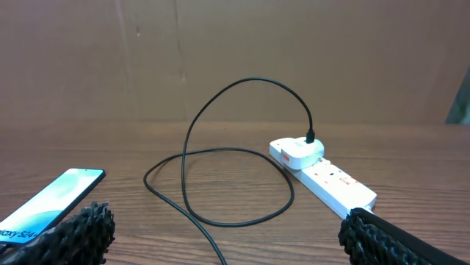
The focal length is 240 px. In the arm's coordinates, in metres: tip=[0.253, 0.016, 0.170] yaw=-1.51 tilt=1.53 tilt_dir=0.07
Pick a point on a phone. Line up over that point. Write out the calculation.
Phone: pixel (45, 210)
Where the gripper would land: below the picture
Gap right in the picture ≈ -0.278 m
Gap up in the picture ≈ 0.182 m
Picture right, in the arm's axes = (cos(yaw), sin(yaw)) = (cos(-1.51), sin(-1.51)) = (0.061, -0.998)
Picture up, in the arm's axes = (-sin(yaw), cos(yaw)) = (0.998, 0.061)
Move = gap right × picture right + gap up × picture up = -0.278 × (0.061, -0.998) + 0.182 × (0.998, 0.061) = (0.165, 0.289) m
Target = tip + move = (0.253, 0.016) + (0.165, 0.289) = (0.418, 0.305) m
Length of the move = √(0.165² + 0.289²) = 0.333 m
Lined up to begin with (within 0.02 m)? 0.333 ≥ 0.02, so no
